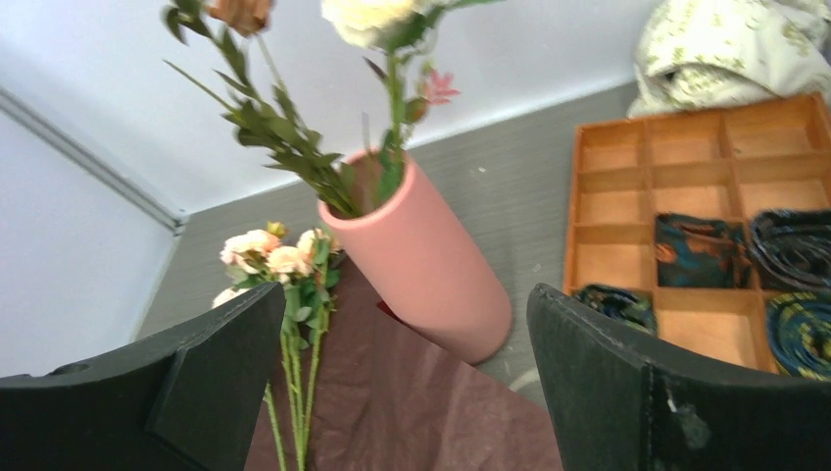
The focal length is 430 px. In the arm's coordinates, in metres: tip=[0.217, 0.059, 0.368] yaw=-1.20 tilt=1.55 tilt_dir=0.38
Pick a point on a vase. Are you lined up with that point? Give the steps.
Vase: at (414, 252)
Where the gripper would land, going straight down: (540, 449)
Error right in the picture ≈ -0.057 m
Error up in the picture ≈ 0.130 m
Picture right, in the arm's axes = (cos(yaw), sin(yaw)) = (cos(-1.20), sin(-1.20)) = (0.362, -0.932)
Picture up, in the arm's axes = (-sin(yaw), cos(yaw)) = (0.932, 0.362)
Move = error right × picture right + error up × picture up = -0.057 × (0.362, -0.932) + 0.130 × (0.932, 0.362) = (0.101, 0.100) m
New position = tip + move = (0.217, 0.059) + (0.101, 0.100) = (0.318, 0.159) m
Distance to move = √(0.101² + 0.100²) = 0.142 m
Lined up (within 0.02 m)? 0.142 ≥ 0.02, so no
